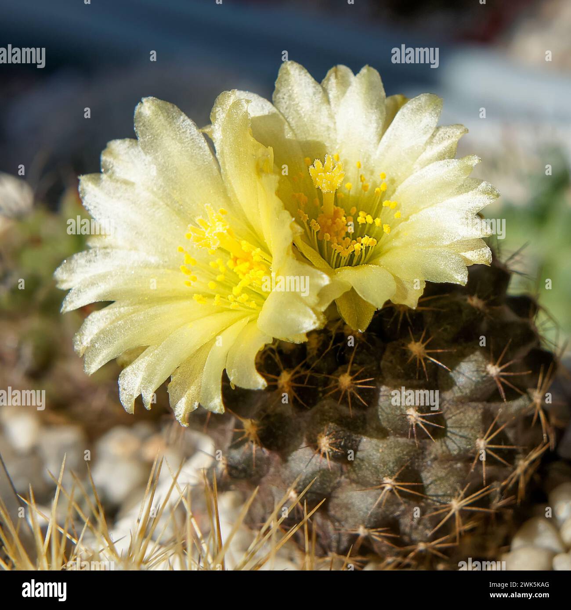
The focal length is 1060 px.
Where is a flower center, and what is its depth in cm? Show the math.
Position in the image: (345, 214)
Edges: (316, 159), (369, 259)
Size in pixels = sqrt((369 - 316)^2 + (259 - 159)^2) = 113 px
Real size ≈ 1.5 cm
Distance from the camera = focal length * real size / size in pixels = 1060 * 1.5 / 113 = 14.1 cm
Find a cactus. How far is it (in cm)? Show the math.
Position in the image: (394, 439)
Edges: (228, 485), (553, 358)
Size in pixels = sqrt((553 - 228)^2 + (485 - 358)^2) = 349 px
Real size ≈ 4.9 cm
Distance from the camera = focal length * real size / size in pixels = 1060 * 4.9 / 349 = 14.9 cm
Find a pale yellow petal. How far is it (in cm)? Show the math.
Position in the image: (179, 156)
Edges: (143, 98), (219, 206)
Size in pixels = sqrt((219 - 143)^2 + (206 - 98)^2) = 132 px
Real size ≈ 1.8 cm
Distance from the camera = focal length * real size / size in pixels = 1060 * 1.8 / 132 = 14.5 cm
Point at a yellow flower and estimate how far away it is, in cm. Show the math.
Position in the image: (190, 259)
Edges: (185, 422), (190, 120)
Size in pixels = sqrt((190 - 185)^2 + (422 - 120)^2) = 302 px
Real size ≈ 4.0 cm
Distance from the camera = focal length * real size / size in pixels = 1060 * 4.0 / 302 = 14.0 cm
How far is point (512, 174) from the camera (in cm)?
24.6
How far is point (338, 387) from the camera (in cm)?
14.3
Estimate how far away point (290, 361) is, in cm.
14.6
